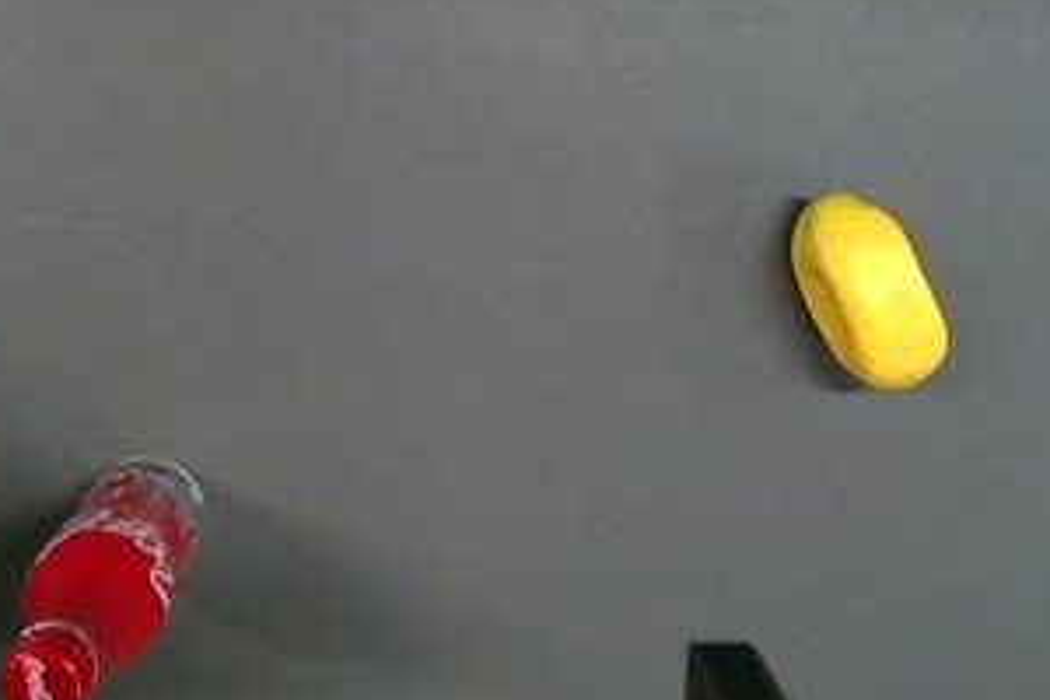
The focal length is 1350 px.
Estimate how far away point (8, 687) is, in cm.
42.0
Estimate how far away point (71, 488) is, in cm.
60.5
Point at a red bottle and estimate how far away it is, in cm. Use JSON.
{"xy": [99, 589], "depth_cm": 46.8}
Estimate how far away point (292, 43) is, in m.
0.590
